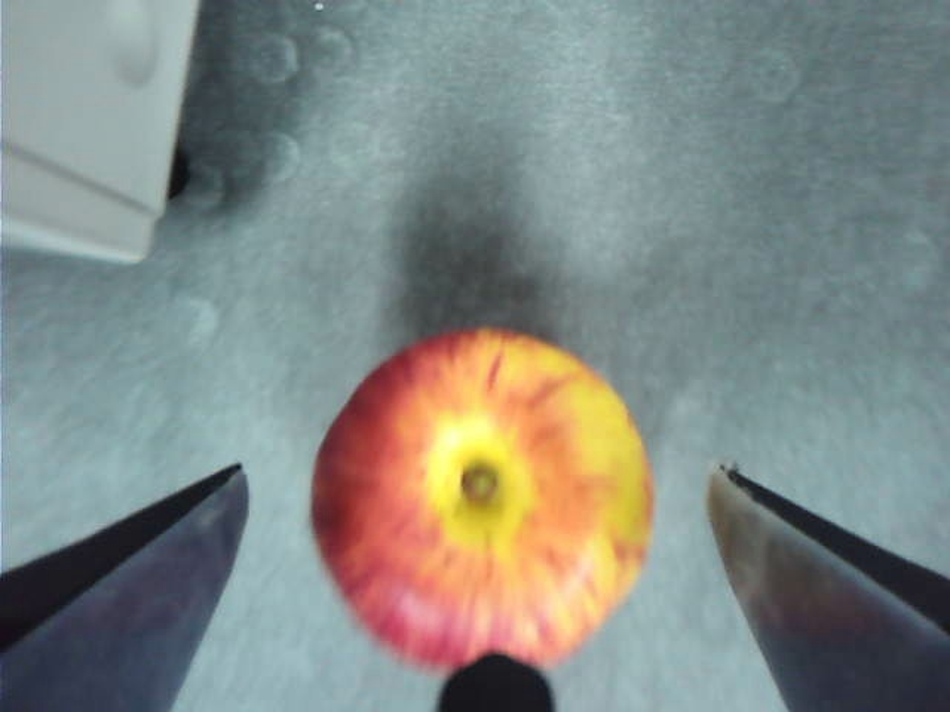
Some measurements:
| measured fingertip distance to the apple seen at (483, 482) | 5mm |
